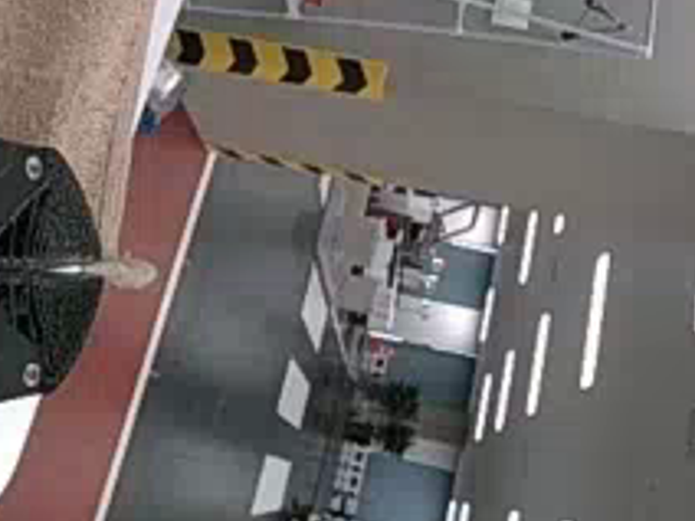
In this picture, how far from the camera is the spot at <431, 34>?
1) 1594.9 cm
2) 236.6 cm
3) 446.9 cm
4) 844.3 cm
2
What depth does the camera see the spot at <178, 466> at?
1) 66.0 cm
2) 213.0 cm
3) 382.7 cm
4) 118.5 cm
3
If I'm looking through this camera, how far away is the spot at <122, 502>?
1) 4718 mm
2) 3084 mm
2
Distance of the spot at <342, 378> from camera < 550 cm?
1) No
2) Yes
1
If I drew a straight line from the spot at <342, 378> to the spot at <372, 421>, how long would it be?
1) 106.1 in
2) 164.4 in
1
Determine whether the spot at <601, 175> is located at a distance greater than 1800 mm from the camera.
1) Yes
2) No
1
